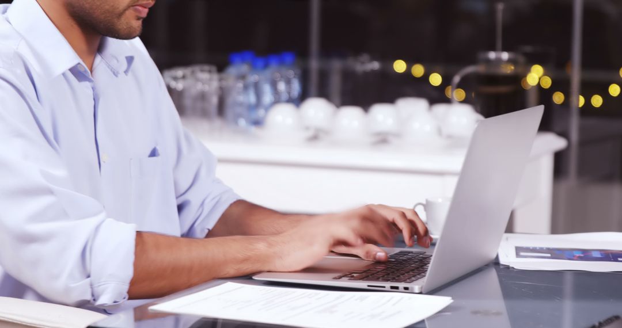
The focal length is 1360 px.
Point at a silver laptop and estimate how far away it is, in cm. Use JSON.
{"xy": [462, 220], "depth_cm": 167.2}
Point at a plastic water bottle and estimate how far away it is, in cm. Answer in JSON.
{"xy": [235, 91], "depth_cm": 335.7}
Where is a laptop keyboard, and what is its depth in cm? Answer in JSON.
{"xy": [395, 269], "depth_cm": 178.8}
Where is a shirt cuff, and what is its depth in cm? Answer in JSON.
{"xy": [112, 262], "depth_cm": 174.0}
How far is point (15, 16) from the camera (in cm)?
191.9
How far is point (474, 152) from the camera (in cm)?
162.7
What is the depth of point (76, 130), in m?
1.922
